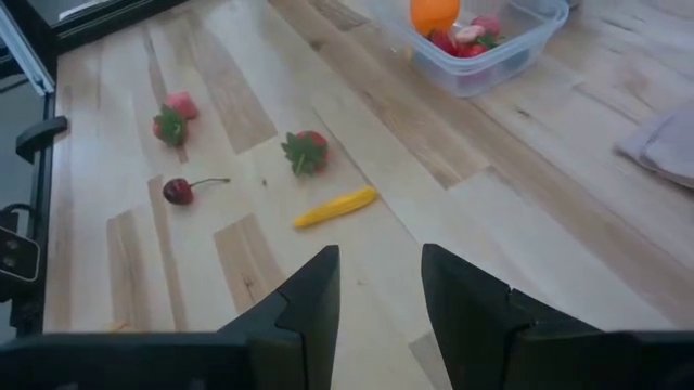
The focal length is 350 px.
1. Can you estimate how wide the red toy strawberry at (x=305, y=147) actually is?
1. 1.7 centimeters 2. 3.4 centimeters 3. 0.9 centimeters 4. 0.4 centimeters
2.
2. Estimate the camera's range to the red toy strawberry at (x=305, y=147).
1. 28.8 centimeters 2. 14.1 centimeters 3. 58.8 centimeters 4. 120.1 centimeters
1.
